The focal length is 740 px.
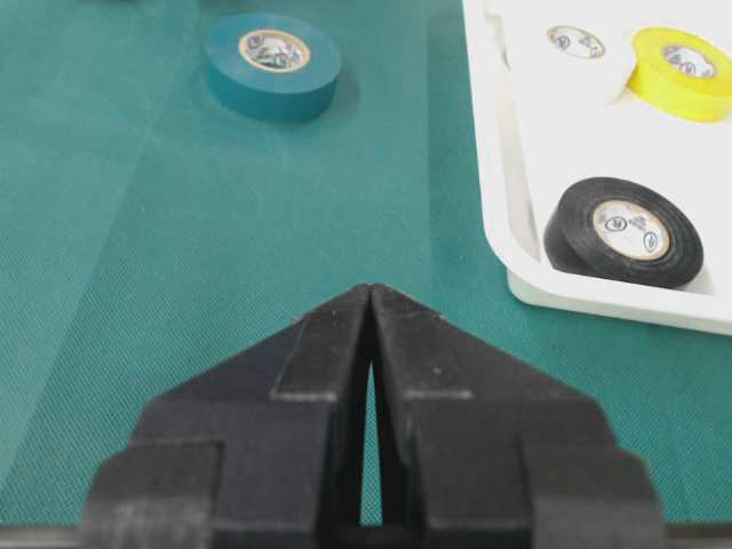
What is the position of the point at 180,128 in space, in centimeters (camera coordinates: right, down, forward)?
(-8.9, -7.7, 36.5)

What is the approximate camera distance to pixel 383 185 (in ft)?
1.20

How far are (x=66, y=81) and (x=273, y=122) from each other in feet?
0.35

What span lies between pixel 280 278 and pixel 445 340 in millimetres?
207

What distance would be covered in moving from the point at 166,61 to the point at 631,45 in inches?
11.71

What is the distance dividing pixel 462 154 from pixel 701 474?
19.6 cm

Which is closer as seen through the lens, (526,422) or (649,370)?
(526,422)

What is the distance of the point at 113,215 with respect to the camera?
32.0cm

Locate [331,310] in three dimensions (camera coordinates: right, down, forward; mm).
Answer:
(-5, 4, 129)

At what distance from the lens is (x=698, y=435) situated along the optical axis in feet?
1.00

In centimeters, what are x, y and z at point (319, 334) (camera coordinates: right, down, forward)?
(-0.6, 0.8, 11.5)

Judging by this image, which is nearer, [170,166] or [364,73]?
[170,166]

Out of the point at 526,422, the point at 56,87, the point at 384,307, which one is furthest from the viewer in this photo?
the point at 56,87

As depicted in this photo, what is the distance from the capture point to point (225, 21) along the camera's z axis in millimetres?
391

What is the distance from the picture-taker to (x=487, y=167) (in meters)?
0.33

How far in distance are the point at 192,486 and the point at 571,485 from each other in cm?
3.9

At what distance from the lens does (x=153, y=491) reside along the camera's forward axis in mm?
77

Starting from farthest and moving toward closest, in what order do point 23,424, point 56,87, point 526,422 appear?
point 56,87 → point 23,424 → point 526,422

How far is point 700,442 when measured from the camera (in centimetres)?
30.2

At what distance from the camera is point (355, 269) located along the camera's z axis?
326 millimetres

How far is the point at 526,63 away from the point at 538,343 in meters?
0.21

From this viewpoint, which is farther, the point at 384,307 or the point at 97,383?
the point at 97,383

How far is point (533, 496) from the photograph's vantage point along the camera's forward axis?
7.6 centimetres
